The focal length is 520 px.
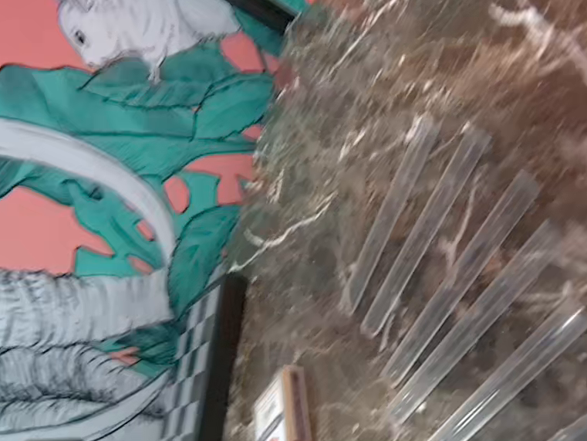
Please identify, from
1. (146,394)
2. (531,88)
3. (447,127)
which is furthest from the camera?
(146,394)

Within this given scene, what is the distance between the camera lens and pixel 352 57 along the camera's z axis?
55.3cm

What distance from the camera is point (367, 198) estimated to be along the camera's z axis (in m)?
0.433

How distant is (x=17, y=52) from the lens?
2.331 feet

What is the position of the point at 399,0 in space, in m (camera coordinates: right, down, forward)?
(0.102, -0.184, 0.491)

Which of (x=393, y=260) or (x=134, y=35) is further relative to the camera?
(x=134, y=35)

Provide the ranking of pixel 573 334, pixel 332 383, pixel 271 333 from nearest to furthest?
pixel 573 334, pixel 332 383, pixel 271 333

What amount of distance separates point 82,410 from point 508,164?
2.001ft

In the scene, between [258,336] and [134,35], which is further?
[134,35]

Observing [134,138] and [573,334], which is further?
[134,138]

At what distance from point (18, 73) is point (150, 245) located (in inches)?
8.91

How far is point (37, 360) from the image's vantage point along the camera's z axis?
0.682m

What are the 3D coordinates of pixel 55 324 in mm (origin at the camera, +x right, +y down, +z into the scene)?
(-276, 123, 694)

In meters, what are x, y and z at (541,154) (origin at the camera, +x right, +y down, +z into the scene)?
(0.137, -0.035, 0.271)

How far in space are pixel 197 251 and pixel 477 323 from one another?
1.800ft

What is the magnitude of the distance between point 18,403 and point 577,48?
2.231 ft

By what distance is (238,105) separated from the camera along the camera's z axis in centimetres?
81.0

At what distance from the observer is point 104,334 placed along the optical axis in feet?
2.341

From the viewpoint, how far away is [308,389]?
42.2cm

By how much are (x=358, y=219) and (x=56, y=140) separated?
438 mm

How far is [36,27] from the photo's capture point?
2.368 ft

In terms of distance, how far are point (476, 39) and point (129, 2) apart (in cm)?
53.6

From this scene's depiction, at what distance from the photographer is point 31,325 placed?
0.683m
